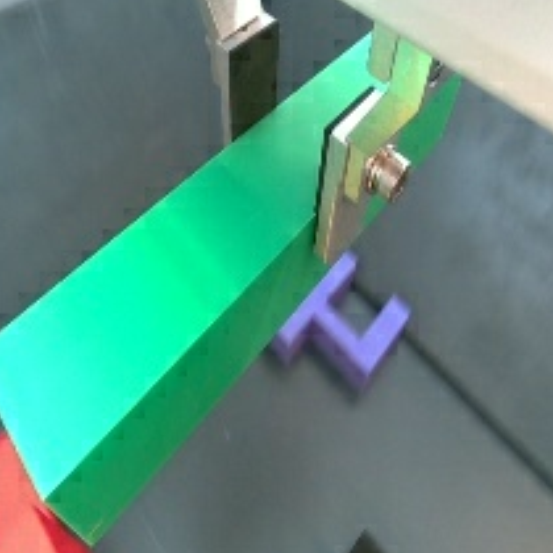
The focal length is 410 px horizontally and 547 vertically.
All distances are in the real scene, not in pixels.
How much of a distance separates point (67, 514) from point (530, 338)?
36.3cm

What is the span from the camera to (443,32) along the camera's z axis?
0.063 m

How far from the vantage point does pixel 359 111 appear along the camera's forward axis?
0.402 feet

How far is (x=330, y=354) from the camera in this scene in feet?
1.272

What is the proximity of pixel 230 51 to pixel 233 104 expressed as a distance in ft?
0.053

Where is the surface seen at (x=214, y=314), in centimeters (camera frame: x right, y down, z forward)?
(-1.8, 0.8, 12.0)

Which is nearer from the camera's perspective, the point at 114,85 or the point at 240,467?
the point at 240,467

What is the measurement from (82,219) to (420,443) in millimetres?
340

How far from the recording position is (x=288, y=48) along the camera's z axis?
0.435 metres

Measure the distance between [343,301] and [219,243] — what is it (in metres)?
0.303

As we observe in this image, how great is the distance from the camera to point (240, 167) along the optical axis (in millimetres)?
150

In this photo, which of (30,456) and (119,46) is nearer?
(30,456)

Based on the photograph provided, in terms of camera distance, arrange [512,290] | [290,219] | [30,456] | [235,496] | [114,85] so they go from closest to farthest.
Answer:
[30,456] → [290,219] → [235,496] → [512,290] → [114,85]

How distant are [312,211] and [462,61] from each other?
7.9cm

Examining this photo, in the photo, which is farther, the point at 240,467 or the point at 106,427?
the point at 240,467

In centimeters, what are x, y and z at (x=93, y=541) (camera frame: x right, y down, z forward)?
(-5.6, 6.1, 12.4)

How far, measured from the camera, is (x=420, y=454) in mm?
357

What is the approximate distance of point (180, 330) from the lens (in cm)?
11.7

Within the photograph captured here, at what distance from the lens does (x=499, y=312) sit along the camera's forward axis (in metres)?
0.362

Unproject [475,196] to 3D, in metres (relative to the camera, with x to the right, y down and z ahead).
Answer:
(0.173, -0.053, 0.364)

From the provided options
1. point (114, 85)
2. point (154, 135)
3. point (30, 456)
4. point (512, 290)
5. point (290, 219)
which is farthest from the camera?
point (154, 135)

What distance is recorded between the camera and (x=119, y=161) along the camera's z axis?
15.59 inches

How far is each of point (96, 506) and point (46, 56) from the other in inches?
13.50
